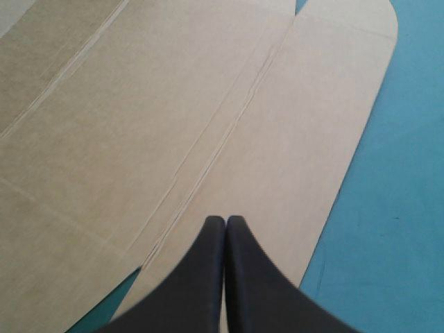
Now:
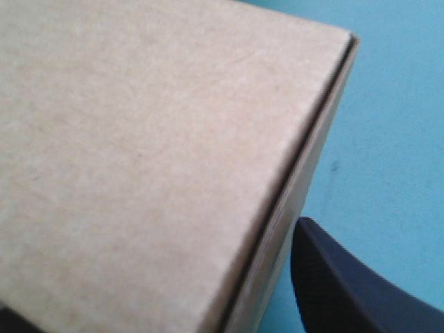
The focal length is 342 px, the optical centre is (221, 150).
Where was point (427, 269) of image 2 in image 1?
[354, 73]
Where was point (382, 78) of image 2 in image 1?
out of view
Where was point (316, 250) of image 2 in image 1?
on the gripper
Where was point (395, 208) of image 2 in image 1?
[328, 47]
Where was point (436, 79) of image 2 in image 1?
out of view
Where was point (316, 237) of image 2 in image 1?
on the gripper
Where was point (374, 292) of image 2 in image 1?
on the gripper
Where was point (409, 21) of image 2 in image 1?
out of view
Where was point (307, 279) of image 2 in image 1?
on the gripper
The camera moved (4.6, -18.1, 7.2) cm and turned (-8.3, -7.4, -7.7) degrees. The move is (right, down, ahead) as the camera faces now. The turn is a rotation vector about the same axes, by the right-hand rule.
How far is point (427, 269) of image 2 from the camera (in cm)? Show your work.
In image 1: (354, 73)
Lens distortion: small
Without the rotation = (354, 73) rotated by (8.3, 7.4, 7.7) degrees = (429, 36)
Shift in y = 36 - 269 = -233 px
Pixels from centre = 36 - 150 = -114 px
Depth = (focal length * move down - pixels from centre * move ahead) / shift = (342 * (-18.1) - (-114) * 7.2) / (-233) = (-6190.2 - (-820.8)) / (-233) = -5369.4 / (-233) = 23.0 cm
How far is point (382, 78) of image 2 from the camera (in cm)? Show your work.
In image 1: out of view, so can't triangulate
Depth: about 30.7 cm
